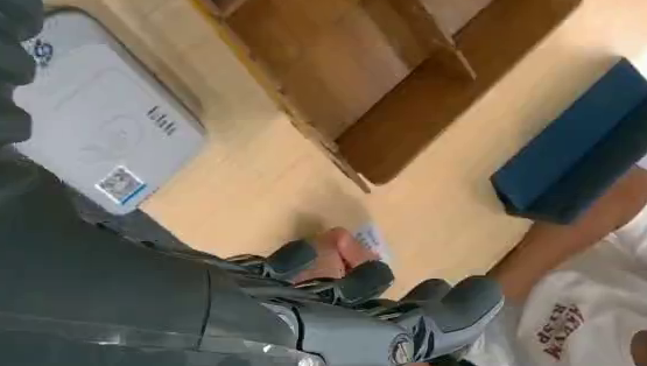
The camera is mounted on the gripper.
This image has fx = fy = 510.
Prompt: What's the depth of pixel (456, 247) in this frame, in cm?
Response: It's about 64.3 centimetres away.

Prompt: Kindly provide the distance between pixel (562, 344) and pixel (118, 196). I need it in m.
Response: They're about 0.662 metres apart.

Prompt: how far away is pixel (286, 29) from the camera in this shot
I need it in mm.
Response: The depth is 325 millimetres.

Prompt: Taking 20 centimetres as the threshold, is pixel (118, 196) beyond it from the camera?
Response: yes

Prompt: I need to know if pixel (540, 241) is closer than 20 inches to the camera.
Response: no

